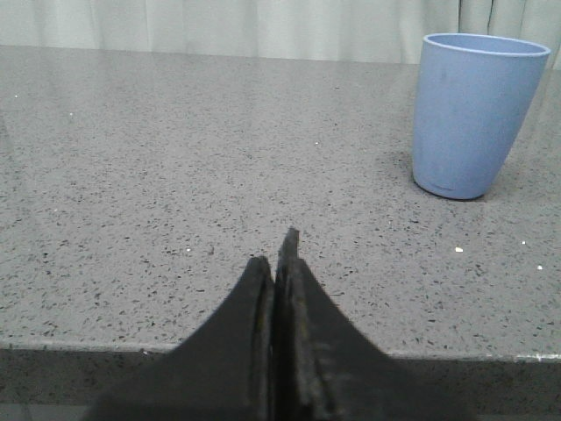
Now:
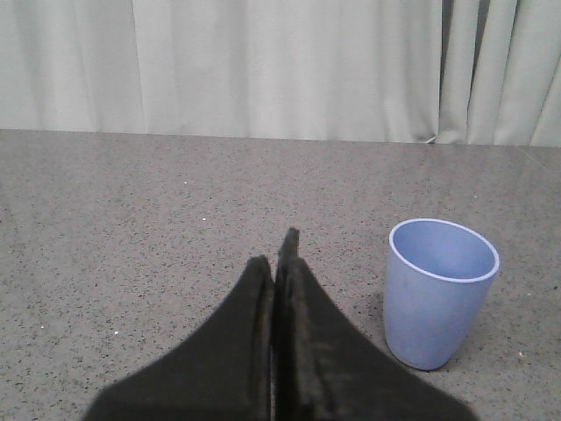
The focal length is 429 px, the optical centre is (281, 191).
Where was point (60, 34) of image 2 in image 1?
out of view
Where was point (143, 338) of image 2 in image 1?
[145, 173]
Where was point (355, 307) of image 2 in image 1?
[377, 160]
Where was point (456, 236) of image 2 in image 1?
[496, 50]
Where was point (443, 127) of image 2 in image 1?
hidden
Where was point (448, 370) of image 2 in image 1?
[485, 201]
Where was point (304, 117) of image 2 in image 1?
[316, 34]
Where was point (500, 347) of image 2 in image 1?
[542, 188]
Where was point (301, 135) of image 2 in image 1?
[312, 55]
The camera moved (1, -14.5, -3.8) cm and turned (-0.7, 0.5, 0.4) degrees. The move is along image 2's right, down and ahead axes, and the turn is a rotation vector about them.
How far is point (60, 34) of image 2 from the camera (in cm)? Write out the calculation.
Match in image 1: out of view, so can't triangulate
Estimated depth ≈ 70.2 cm
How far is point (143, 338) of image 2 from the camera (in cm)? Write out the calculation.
Match in image 1: (145, 173)
Lens distortion: small
Corrected for the turn = (145, 173) rotated by (0.7, -0.5, -0.4) degrees = (141, 169)
Shift in y = 169 − 338 = -169 px
Pixels from centre = 169 − 191 = -22 px
Depth = (focal length × move down − pixels from centre × move ahead) ÷ shift = (429 × (-14.5) − (-22) × (-3.8)) ÷ (-169) = (-6220.5 − 83.6) ÷ (-169) = -6304.1 ÷ (-169) = 37.3 cm
